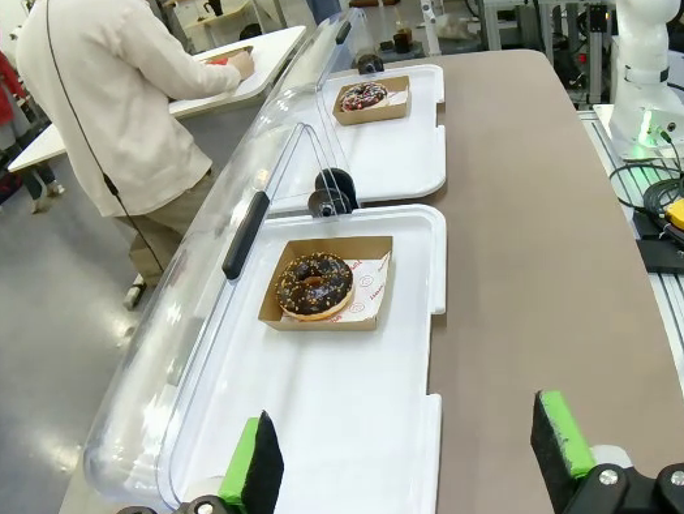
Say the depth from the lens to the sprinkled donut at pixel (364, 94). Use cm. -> 87.2 centimetres.
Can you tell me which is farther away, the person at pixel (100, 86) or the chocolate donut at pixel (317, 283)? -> The person.
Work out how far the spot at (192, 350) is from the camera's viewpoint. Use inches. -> 12.6 inches.
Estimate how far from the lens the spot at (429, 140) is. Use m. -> 0.753 metres.
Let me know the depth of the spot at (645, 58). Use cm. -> 72.2 centimetres.
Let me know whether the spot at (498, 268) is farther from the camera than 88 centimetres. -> No.
